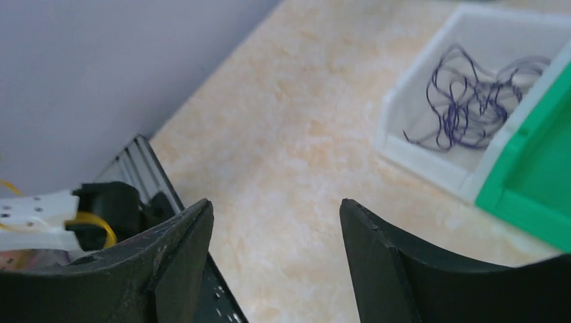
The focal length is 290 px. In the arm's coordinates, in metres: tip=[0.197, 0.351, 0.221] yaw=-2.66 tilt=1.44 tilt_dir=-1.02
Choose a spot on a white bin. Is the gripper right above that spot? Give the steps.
White bin: at (417, 158)
Where the gripper would land: (370, 277)
Error right in the picture ~ 0.076 m
Error up in the picture ~ 0.104 m
Picture right, in the arm's axes = (cos(yaw), sin(yaw)) = (cos(-2.66), sin(-2.66)) = (-0.886, -0.463)
Picture up, in the arm's axes = (-sin(yaw), cos(yaw)) = (0.463, -0.886)
Move = error right * picture right + error up * picture up = 0.076 * (-0.886, -0.463) + 0.104 * (0.463, -0.886) = (-0.019, -0.127) m
New position = tip + move = (0.197, 0.351) + (-0.019, -0.127) = (0.178, 0.224) m
Length of the move = sqrt((-0.019)**2 + (-0.127)**2) = 0.128 m
Lined up (within 0.02 m)? 0.128 >= 0.02, so no
